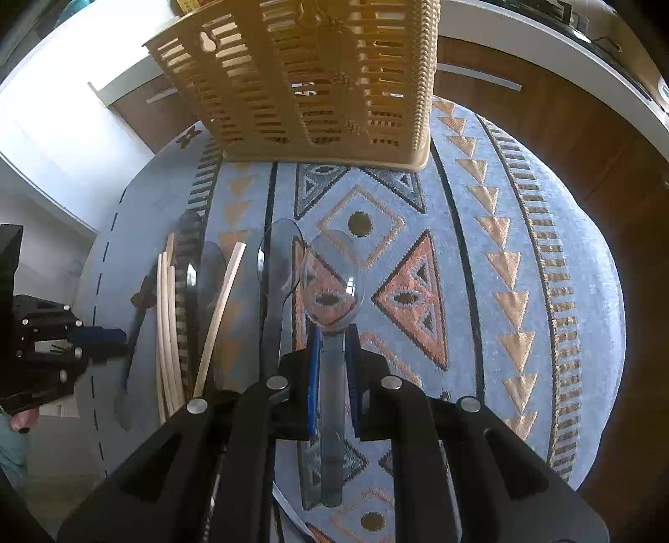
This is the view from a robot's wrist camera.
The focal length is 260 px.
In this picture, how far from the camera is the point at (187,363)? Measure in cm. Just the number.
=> 15.8
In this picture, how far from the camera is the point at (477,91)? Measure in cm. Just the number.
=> 22.1
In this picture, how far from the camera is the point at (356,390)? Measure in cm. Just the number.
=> 7.6
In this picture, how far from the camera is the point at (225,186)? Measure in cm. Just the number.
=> 20.2
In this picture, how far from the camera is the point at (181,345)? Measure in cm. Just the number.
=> 16.3
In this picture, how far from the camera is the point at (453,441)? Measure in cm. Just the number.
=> 5.8
